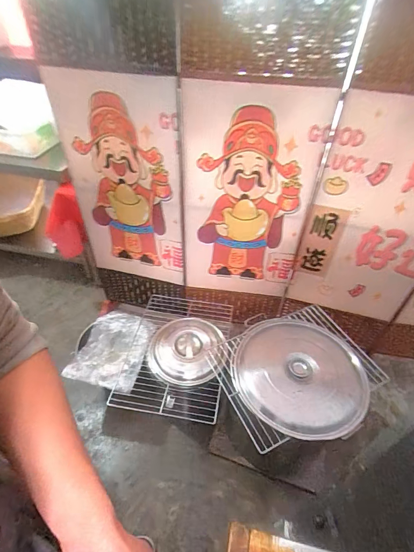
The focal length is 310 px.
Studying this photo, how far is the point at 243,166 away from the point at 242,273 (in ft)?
1.789

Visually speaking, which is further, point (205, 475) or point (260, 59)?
point (205, 475)

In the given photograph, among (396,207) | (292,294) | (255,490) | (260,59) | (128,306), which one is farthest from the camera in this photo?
(128,306)

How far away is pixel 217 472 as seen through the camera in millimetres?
1311

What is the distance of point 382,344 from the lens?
158.6 cm

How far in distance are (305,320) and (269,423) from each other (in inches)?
18.10

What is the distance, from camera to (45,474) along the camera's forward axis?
13.77 inches

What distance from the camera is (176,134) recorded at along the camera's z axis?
3.501 feet

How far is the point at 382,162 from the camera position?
1.029 m

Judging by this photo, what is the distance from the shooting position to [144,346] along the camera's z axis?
140.3 centimetres

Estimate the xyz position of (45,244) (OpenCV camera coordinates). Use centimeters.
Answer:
(-105.7, -20.6, 205.5)

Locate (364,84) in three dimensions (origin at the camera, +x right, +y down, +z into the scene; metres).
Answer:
(0.463, -0.562, 0.921)

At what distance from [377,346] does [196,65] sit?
1514 millimetres

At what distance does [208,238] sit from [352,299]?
0.732m

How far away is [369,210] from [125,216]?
3.317 ft

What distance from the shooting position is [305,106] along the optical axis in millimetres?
981

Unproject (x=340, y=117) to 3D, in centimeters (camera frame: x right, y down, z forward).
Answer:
(42.3, -50.1, 99.1)

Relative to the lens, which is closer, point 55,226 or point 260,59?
point 260,59

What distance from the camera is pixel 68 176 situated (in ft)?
4.653

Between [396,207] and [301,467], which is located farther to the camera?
[301,467]

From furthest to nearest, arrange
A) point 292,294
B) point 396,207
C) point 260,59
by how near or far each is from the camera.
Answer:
point 292,294
point 396,207
point 260,59

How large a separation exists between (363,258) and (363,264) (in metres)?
0.039

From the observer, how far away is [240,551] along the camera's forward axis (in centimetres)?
46.3
